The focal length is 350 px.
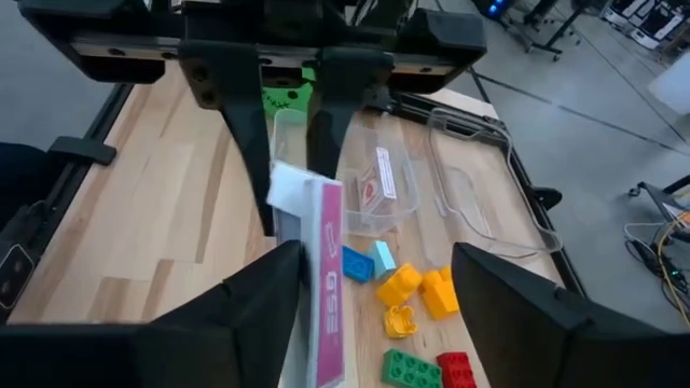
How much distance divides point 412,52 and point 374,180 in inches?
12.88

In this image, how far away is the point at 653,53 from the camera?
5544mm

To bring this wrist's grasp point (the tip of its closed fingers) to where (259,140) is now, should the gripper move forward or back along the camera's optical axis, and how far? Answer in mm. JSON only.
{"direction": "forward", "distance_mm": 38}

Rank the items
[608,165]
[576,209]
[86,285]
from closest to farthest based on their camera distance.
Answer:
[86,285], [576,209], [608,165]

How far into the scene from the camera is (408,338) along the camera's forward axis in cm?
42.7

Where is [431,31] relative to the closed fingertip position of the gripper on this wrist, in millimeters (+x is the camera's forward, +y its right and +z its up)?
(45, 28, 91)

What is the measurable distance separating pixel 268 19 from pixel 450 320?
437 mm

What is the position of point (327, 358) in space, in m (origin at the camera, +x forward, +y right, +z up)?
(0.097, -0.005, -0.045)

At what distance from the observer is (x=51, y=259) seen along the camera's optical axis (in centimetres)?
33.2

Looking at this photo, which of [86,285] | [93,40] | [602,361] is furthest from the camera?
[86,285]

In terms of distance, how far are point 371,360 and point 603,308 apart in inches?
14.47

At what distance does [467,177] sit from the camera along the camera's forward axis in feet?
2.26

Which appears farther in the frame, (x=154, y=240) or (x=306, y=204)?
(x=154, y=240)

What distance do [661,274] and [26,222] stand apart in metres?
3.36

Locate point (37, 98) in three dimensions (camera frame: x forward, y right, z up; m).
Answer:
(1.424, -1.261, 0.396)

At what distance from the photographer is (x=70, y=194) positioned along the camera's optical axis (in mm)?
375

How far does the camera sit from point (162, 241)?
383mm

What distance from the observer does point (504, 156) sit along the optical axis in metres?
0.79

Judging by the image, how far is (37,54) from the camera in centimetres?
155.7

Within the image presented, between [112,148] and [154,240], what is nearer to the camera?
[154,240]

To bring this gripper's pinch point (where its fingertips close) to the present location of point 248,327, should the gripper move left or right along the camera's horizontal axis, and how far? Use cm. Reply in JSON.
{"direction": "left", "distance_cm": 2.8}

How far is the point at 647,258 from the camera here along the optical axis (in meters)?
2.51

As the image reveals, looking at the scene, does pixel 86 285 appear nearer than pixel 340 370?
No

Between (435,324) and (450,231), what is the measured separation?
0.17 meters

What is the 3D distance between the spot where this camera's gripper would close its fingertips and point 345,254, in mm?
351

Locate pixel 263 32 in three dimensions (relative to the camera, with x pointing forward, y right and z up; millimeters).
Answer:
(150, -35, 70)

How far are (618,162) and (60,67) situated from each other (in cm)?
439.7
